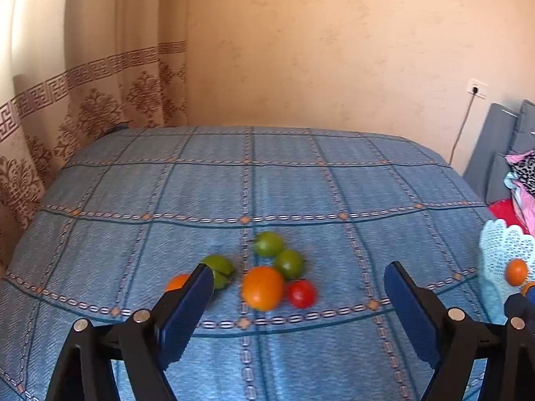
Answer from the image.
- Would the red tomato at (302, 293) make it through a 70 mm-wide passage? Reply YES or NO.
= YES
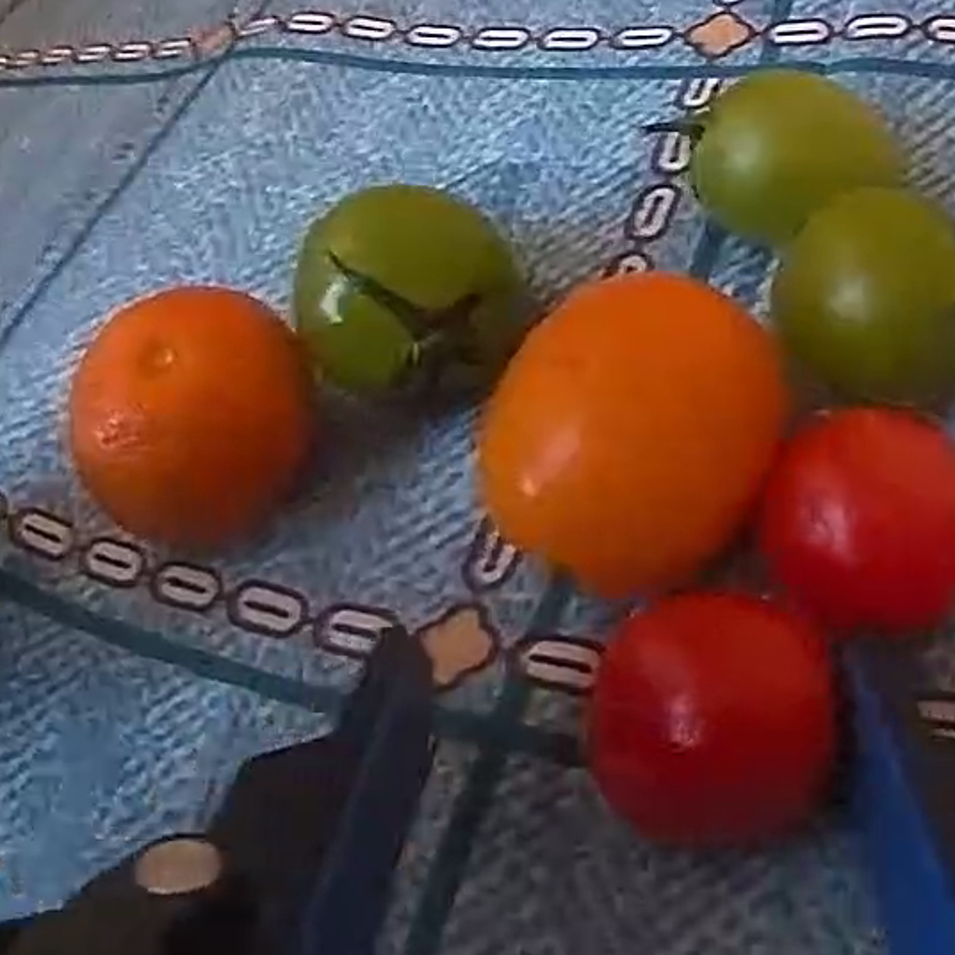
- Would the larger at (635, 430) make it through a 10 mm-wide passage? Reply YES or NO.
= NO
